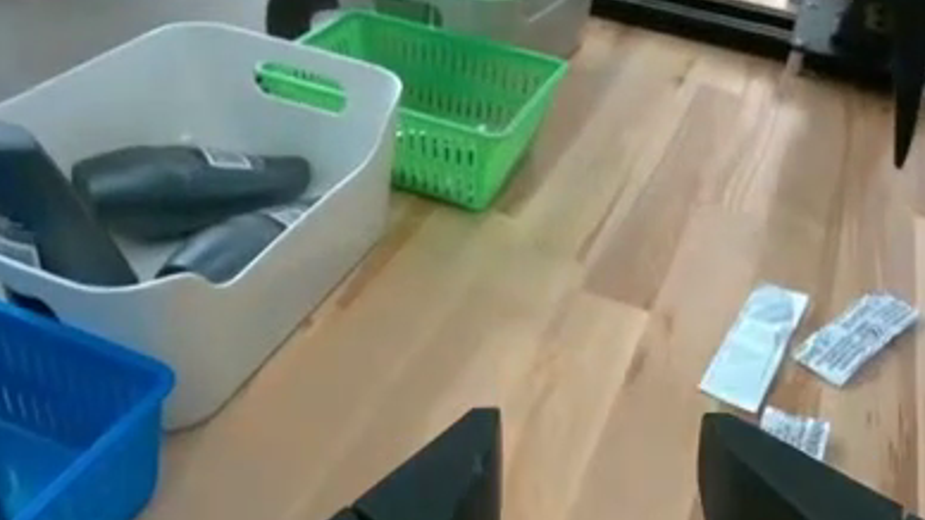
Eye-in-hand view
[request] Which way and how far, horizontally and vertically, to line the fingers up with the white basket at 165,91? Report lengths in mm. Number only. Count left and down as positive.
[reply] [204, -32]
